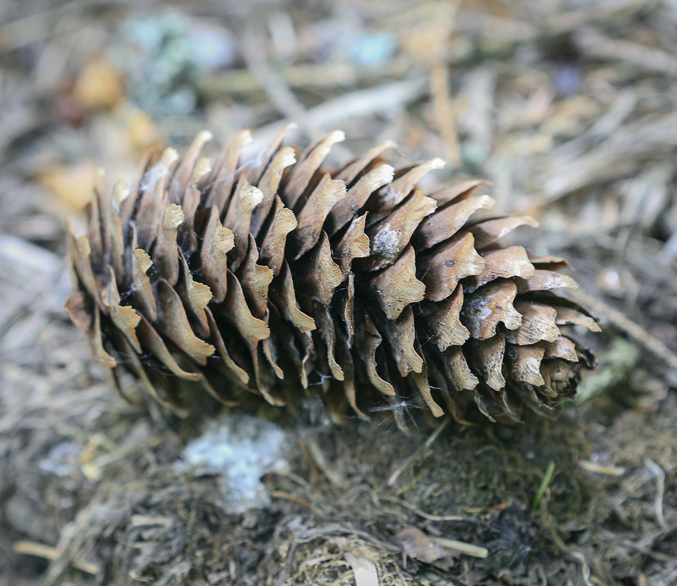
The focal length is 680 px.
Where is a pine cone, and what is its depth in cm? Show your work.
Position in the image: (321, 287)
Edge pixels: (69, 250), (597, 328)
Apparent size = sqrt((597 - 69)^2 + (328 - 250)^2) = 534 px
Real size: about 8.2 cm
Distance from the camera = focal length * real size / apparent size = 680 * 8.2 / 534 = 10.4 cm
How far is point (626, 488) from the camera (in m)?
0.12
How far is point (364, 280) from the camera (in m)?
0.10
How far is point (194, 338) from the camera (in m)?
0.10
